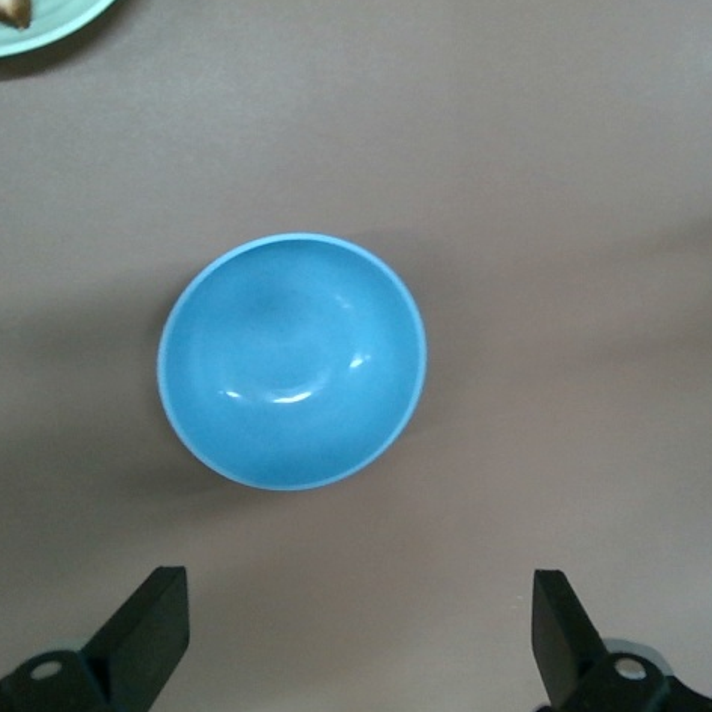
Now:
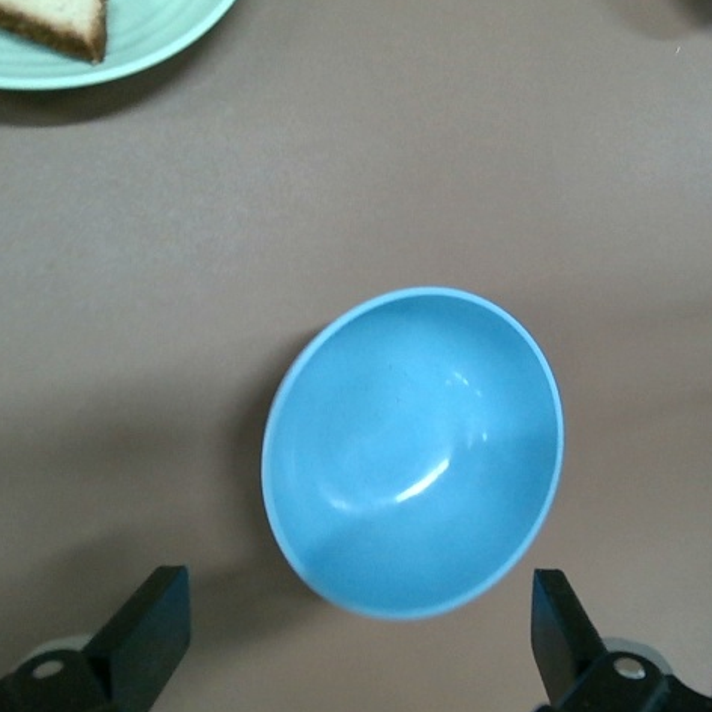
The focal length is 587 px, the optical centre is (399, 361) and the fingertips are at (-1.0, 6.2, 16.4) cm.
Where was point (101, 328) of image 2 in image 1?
[47, 251]
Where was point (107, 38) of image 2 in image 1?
[31, 5]
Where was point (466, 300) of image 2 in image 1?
[336, 245]
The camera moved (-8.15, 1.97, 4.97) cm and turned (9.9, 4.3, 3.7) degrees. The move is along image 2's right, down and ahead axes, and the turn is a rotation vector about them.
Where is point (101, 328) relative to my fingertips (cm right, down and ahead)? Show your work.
Same point in image 1: (47, 251)
Lens distortion: small
With the camera's turn undone = (47, 251) rotated by (-9.9, -4.3, -3.7) degrees = (-14, 376)
Parallax in x = -14 − 101 = -115 px
Pixels from centre = -14 − 399 = -413 px
Depth = (focal length × move right − pixels from centre × move ahead) / parallax = (587 × (-8.15) − (-413) × 4.97) / (-115) = (-4784.05 − (-2052.61)) / (-115) = -2731.44 / (-115) = 23.8 cm
Right of the camera = (x − centre x) × depth / focal length = (101 − 399) × 23.8 / 587 = -12.1 cm
Down from the camera = (y − centre y) × depth / focal length = (328 − 361) × 23.8 / 587 = -1.3 cm
Offset = (right, down, depth) − fingertips = (-12.1, -1.3, 23.8) − (-1.0, 6.2, 16.4) = (-11.1, -7.5, 7.4) cm
Between the fingers? no
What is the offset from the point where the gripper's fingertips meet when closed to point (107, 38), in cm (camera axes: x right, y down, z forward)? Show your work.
Same point in image 1: (31, 5)
Lens distortion: small
With the camera's turn undone = (31, 5) rotated by (-9.9, -4.3, -3.7) degrees = (-18, 142)
Parallax in x = -18 − 107 = -125 px
Pixels from centre = -18 − 399 = -417 px
Depth = (focal length × move right − pixels from centre × move ahead) / parallax = (587 × (-8.15) − (-417) × 4.97) / (-125) = (-4784.05 − (-2072.49)) / (-125) = -2711.56 / (-125) = 21.7 cm
Right of the camera ≈ -10.9 cm
Down from the camera ≈ -12.1 cm
Offset = (right, down, depth) − fingertips = (-10.9, -12.1, 21.7) − (-1.0, 6.2, 16.4) = (-9.9, -18.3, 5.3) cm
Between the fingers? no
